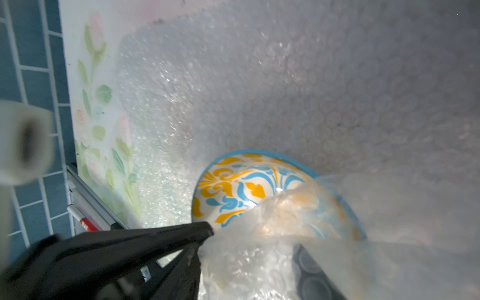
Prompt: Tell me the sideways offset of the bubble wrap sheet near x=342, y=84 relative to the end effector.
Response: Approximately 0.067 meters to the right.

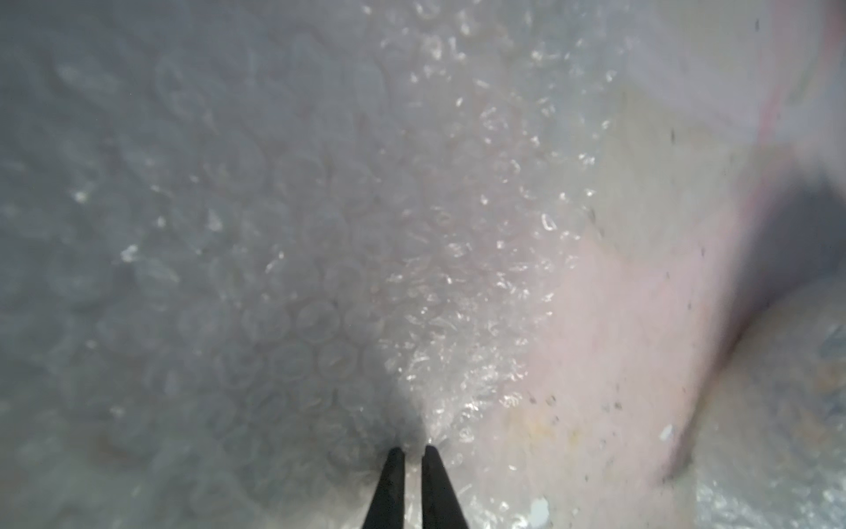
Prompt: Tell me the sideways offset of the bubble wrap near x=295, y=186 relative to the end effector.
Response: Approximately 0.026 meters to the left.

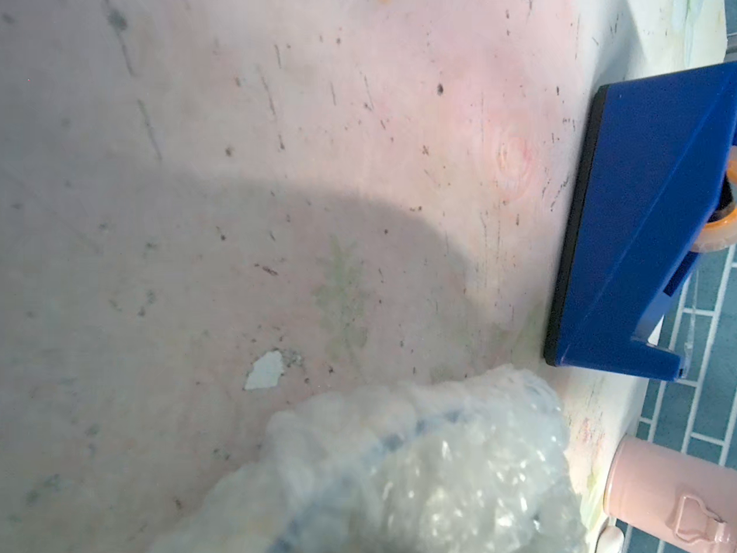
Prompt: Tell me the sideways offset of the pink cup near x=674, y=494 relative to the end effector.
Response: Approximately 0.271 meters to the right.

